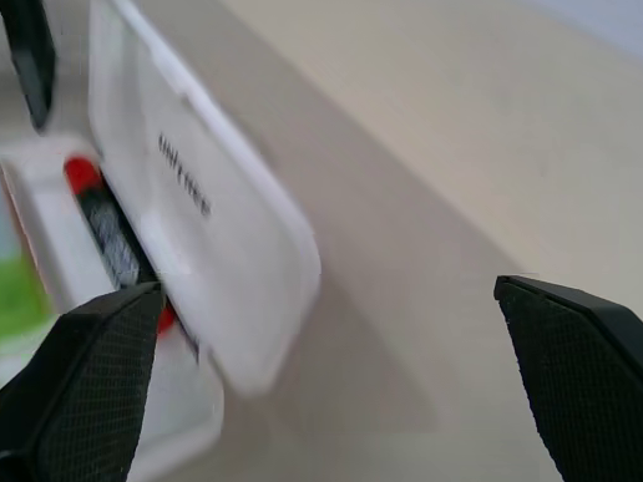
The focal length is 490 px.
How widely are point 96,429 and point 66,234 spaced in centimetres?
21.1

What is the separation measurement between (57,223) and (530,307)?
0.790 feet

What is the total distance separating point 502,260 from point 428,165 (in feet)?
0.295

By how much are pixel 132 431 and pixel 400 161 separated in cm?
29.0

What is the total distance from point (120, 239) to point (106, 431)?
0.590 ft

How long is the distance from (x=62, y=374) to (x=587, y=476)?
7.5 cm

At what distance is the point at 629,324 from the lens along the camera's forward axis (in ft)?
0.237

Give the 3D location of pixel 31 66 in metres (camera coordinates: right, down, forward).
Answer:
(-0.142, -0.086, 0.234)

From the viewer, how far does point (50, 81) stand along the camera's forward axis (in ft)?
0.795

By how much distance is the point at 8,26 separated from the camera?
0.755ft

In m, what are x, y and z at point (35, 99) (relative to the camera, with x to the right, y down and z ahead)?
(-0.144, -0.072, 0.240)

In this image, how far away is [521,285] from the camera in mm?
95

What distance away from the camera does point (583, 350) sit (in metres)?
0.074

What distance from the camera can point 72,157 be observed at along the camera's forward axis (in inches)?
10.79

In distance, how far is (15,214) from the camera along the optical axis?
9.80 inches

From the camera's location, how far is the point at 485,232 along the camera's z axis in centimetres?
30.6

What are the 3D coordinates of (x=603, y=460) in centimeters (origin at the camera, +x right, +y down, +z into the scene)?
(3.9, 3.0, 6.9)

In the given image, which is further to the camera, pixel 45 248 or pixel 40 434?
pixel 45 248

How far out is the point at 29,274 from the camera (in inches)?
8.82
